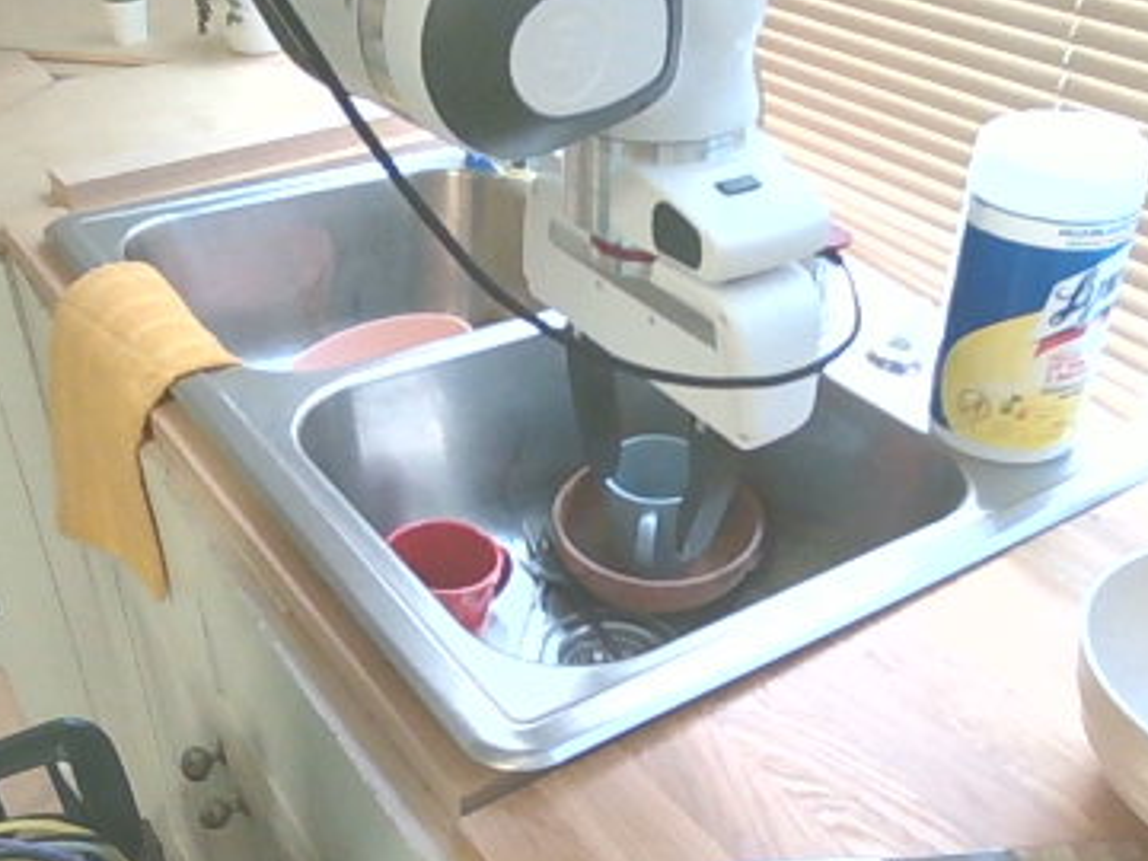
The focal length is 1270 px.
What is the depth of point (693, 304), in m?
0.56
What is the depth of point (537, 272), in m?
0.68
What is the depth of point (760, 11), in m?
0.51
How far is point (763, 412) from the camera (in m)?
0.54
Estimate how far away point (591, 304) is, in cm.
63.6
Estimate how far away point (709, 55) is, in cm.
50.7
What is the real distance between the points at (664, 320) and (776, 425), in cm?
7.5
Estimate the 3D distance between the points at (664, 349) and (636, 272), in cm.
3.9
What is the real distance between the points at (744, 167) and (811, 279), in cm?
5.5
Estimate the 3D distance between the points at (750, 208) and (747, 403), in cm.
8.1
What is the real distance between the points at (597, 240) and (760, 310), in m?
0.10
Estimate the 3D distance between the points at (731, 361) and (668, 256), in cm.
5.3
